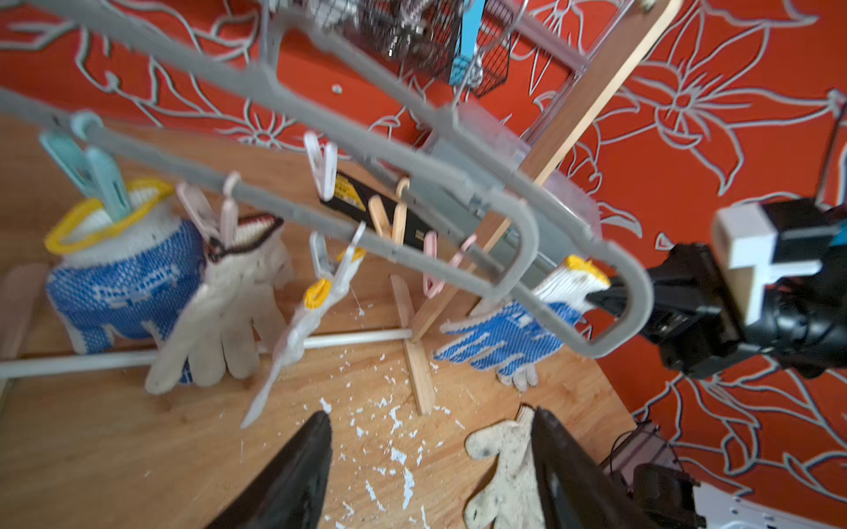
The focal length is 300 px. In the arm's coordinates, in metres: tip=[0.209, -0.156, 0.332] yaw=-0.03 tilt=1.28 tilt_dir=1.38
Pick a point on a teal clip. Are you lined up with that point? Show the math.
Teal clip: at (98, 177)
Where the gripper would land if lowered straight down: (279, 518)
Offset right in the picture: about -0.181 m
Offset up in the picture: about 0.129 m
Picture right, in the arm's axes = (cos(yaw), sin(yaw)) = (cos(-0.03), sin(-0.03)) = (1.000, -0.030)
Picture up, in the arm's axes = (-sin(yaw), cos(yaw)) = (0.030, 1.000)
Move = offset right * picture right + offset up * picture up = -0.181 * (1.000, -0.030) + 0.129 * (0.030, 1.000) = (-0.177, 0.134) m
New position = tip + move = (0.209, -0.156) + (-0.177, 0.134) = (0.032, -0.022) m
Length of the move = sqrt((-0.177)^2 + 0.134^2) = 0.222 m
Lined up (within 0.02 m)? 0.222 >= 0.02, so no
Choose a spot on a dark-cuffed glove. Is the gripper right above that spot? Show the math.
Dark-cuffed glove: at (230, 297)
Where the gripper would land if lowered straight down: (279, 518)
Offset right in the picture: about -0.104 m
Offset up in the picture: about 0.126 m
Picture right, in the arm's axes = (cos(yaw), sin(yaw)) = (cos(-0.03), sin(-0.03)) = (1.000, -0.030)
Picture up, in the arm's axes = (-sin(yaw), cos(yaw)) = (0.030, 1.000)
Move = offset right * picture right + offset up * picture up = -0.104 * (1.000, -0.030) + 0.126 * (0.030, 1.000) = (-0.100, 0.129) m
New position = tip + move = (0.209, -0.156) + (-0.100, 0.129) = (0.109, -0.027) m
Length of the move = sqrt((-0.100)^2 + 0.129^2) = 0.163 m
Lined up (within 0.02 m)? 0.163 >= 0.02, so no
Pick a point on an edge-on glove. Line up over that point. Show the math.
Edge-on glove: at (300, 319)
Where the gripper would land if lowered straight down: (279, 518)
Offset right in the picture: about -0.043 m, after correcting for the viewing angle (in raw pixels, the point is right of the landing spot)
Offset up in the picture: about 0.109 m
Picture right, in the arm's axes = (cos(yaw), sin(yaw)) = (cos(-0.03), sin(-0.03)) = (1.000, -0.030)
Picture up, in the arm's axes = (-sin(yaw), cos(yaw)) = (0.030, 1.000)
Move = offset right * picture right + offset up * picture up = -0.043 * (1.000, -0.030) + 0.109 * (0.030, 1.000) = (-0.040, 0.110) m
New position = tip + move = (0.209, -0.156) + (-0.040, 0.110) = (0.169, -0.046) m
Length of the move = sqrt((-0.040)^2 + 0.110^2) = 0.117 m
Lined up before moving (within 0.02 m)? 0.117 >= 0.02, so no
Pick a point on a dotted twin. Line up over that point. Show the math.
Dotted twin: at (123, 283)
Where the gripper would land if lowered straight down: (279, 518)
Offset right in the picture: about -0.171 m
Offset up in the picture: about 0.113 m
Picture right, in the arm's axes = (cos(yaw), sin(yaw)) = (cos(-0.03), sin(-0.03)) = (1.000, -0.030)
Picture up, in the arm's axes = (-sin(yaw), cos(yaw)) = (0.030, 1.000)
Move = offset right * picture right + offset up * picture up = -0.171 * (1.000, -0.030) + 0.113 * (0.030, 1.000) = (-0.168, 0.118) m
New position = tip + move = (0.209, -0.156) + (-0.168, 0.118) = (0.041, -0.038) m
Length of the move = sqrt((-0.168)^2 + 0.118^2) = 0.205 m
Lined up before moving (within 0.02 m)? 0.205 >= 0.02, so no
